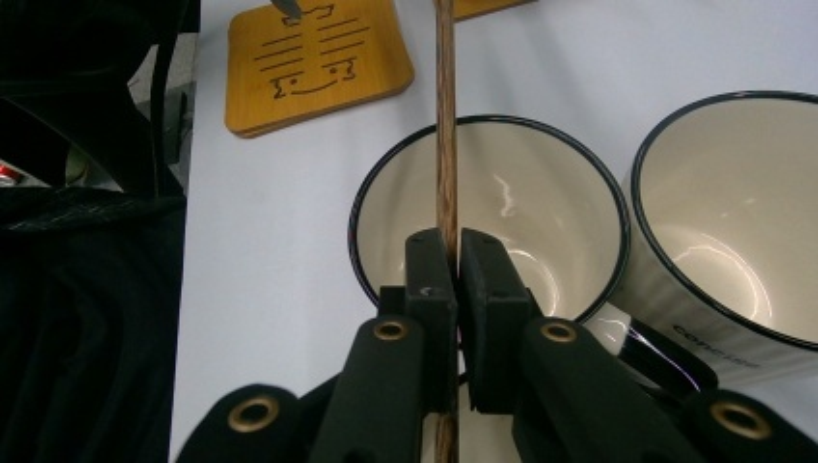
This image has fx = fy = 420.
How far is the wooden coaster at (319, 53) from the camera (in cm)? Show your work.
Real span ≈ 14.0 cm
Opposite edges: (227, 81), (398, 29)
Span in pixels = √((398 − 227)² + (81 − 29)²) = 179 px
Depth = focal length × real span ÷ span in pixels = 420 × 14.0 ÷ 179 = 32.8 cm
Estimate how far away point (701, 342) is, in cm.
12.6
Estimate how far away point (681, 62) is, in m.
0.27
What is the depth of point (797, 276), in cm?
16.5
